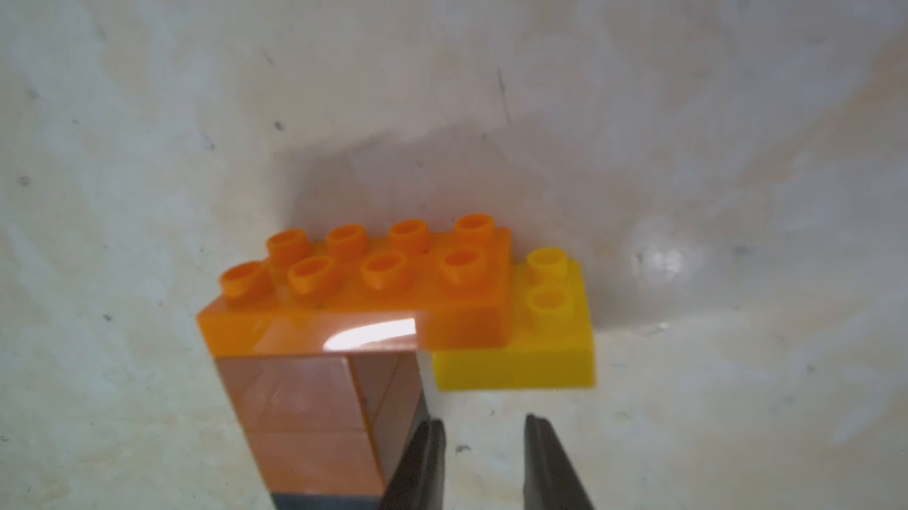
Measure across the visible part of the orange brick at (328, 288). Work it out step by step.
Actual span ≈ 5.9 cm
Opposite edges: (222, 294), (509, 280)
Span in the image = √((509 − 222)² + (294 − 280)²) = 287 px
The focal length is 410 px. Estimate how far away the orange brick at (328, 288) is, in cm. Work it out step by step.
Distance from the camera = focal length × actual span ÷ span in the image = 410 × 5.9 ÷ 287 = 8.4 cm
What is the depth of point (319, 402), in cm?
8.5
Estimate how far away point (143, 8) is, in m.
0.092
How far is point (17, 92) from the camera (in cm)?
10.4
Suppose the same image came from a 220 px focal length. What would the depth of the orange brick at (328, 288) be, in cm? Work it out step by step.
Distance from the camera = focal length × actual span ÷ span in the image = 220 × 5.9 ÷ 287 = 4.5 cm
